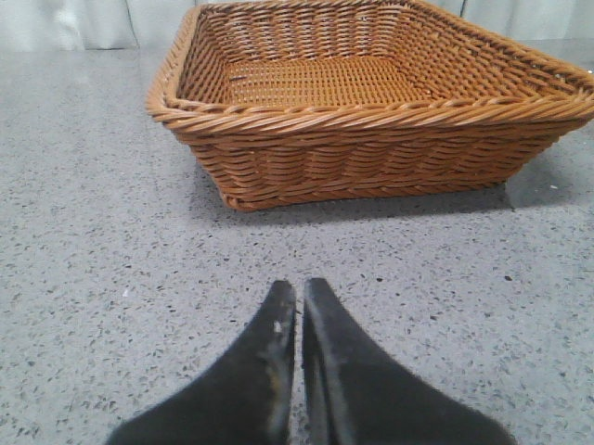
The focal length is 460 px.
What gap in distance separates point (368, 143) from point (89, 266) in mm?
145

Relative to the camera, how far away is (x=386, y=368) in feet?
0.235

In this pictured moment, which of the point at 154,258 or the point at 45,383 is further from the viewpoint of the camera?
the point at 154,258

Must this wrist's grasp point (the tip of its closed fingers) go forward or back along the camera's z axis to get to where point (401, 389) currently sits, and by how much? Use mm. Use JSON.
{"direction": "back", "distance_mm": 52}

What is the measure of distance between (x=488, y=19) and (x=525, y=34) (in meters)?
0.074

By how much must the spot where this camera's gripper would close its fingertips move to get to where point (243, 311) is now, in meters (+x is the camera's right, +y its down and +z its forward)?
(-0.022, 0.013, 0.077)

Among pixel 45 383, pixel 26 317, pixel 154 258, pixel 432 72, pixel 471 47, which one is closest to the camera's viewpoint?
pixel 45 383

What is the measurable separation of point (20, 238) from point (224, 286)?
0.377ft

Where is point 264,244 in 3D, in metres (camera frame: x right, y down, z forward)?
(-0.017, 0.021, 0.234)

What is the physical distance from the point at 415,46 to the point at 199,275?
0.337m

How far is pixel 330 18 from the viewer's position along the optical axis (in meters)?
0.488

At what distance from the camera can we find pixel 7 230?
24.4 cm

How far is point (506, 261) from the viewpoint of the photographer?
0.223 m

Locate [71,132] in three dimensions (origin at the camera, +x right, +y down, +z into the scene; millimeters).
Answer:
(-174, -55, 356)

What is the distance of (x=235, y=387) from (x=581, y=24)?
30.98 inches

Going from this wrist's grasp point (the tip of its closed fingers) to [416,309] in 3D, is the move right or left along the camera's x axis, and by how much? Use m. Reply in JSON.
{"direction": "right", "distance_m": 0.051}

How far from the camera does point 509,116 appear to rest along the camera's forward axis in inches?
8.41

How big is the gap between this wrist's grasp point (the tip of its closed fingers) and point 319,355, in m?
0.039

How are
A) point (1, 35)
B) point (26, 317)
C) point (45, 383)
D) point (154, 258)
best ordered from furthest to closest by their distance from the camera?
point (1, 35) → point (154, 258) → point (26, 317) → point (45, 383)

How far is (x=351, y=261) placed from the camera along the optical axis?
222mm

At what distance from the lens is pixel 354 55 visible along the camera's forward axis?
19.75 inches

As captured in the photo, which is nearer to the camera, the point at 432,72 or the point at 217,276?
the point at 217,276

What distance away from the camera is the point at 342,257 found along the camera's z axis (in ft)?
0.738

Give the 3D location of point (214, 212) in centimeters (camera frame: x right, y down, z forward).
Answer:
(-4.7, 0.5, 25.9)

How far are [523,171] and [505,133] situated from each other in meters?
0.090

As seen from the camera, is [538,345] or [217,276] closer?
[538,345]

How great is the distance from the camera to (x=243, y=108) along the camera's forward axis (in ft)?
0.679
